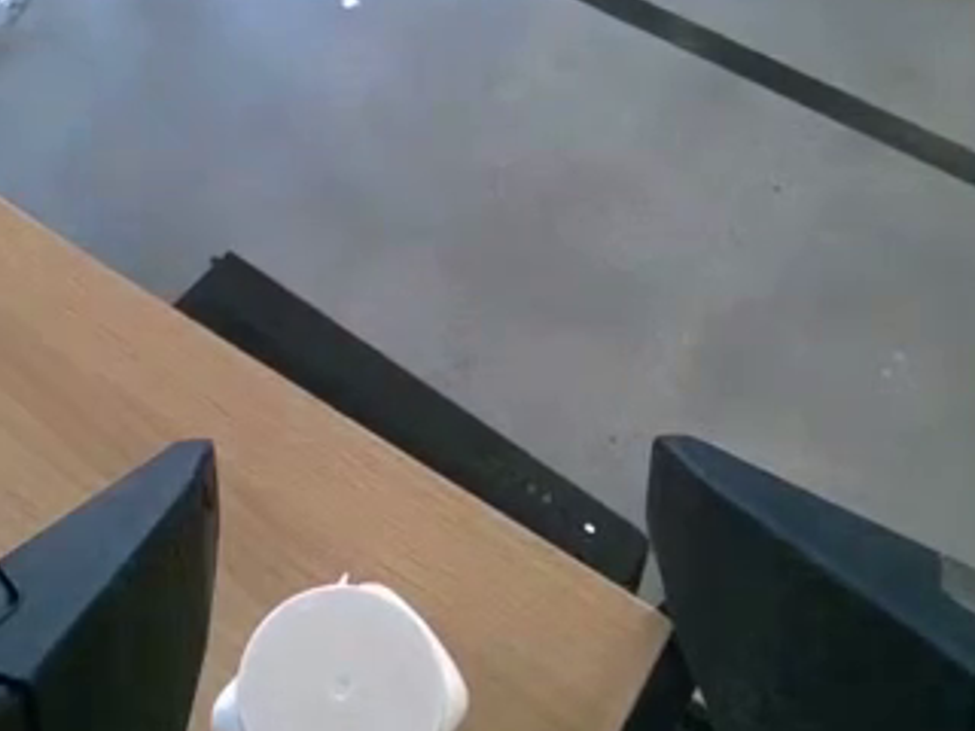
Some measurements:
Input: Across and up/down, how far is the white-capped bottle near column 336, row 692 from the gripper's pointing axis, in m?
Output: Move 0.014 meters left and 0.075 meters down.
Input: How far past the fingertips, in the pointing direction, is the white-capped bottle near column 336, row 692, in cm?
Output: Something like 5.0 centimeters.
